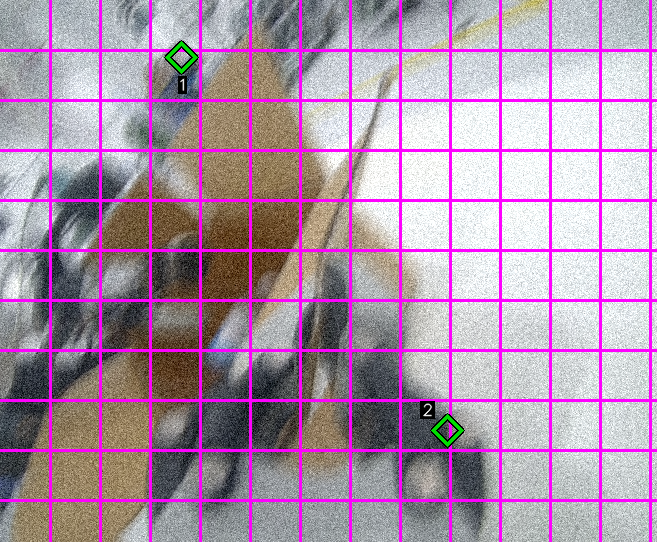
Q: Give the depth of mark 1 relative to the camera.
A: Approximately 5.360 m
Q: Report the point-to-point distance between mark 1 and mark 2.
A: Approximately 7.239 m
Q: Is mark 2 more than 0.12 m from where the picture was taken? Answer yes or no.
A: No
